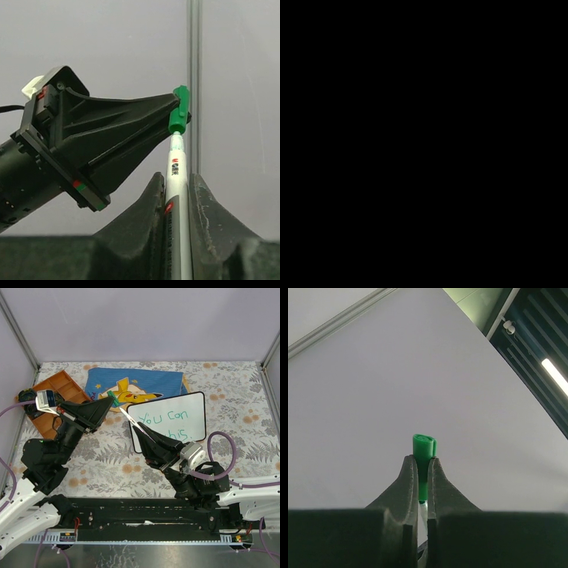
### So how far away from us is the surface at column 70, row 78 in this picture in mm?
330 mm

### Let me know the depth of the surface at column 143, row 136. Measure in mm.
229 mm

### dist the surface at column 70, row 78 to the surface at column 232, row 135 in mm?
649 mm

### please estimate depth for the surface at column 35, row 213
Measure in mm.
731 mm

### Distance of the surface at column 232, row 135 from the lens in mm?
892 mm

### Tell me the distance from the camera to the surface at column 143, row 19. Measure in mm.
833 mm

